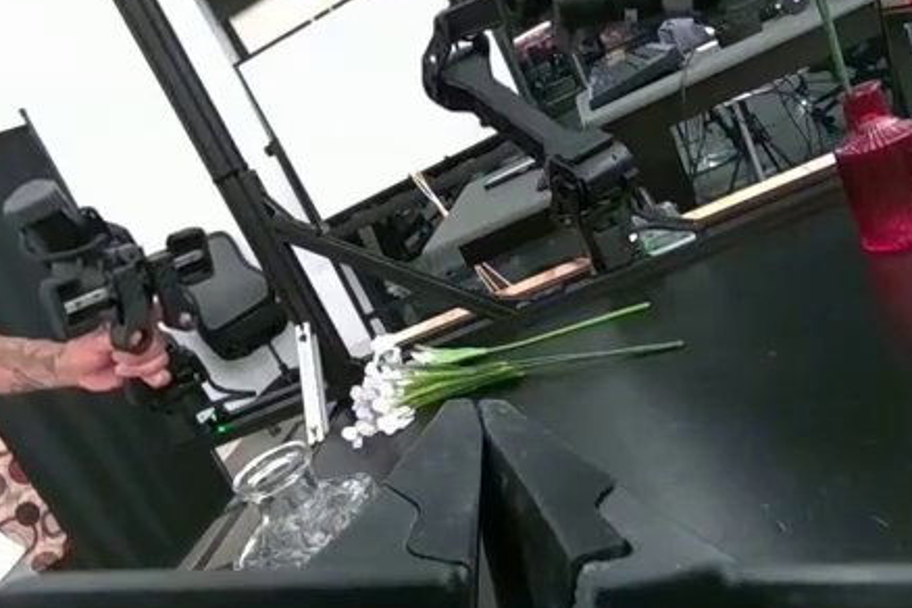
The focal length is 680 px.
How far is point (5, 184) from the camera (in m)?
2.292
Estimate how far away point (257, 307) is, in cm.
351.1
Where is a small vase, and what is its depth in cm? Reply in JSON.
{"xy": [307, 507], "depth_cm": 35.9}
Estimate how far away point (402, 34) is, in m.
3.287
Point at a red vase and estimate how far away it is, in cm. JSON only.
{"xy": [883, 163], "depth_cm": 49.8}
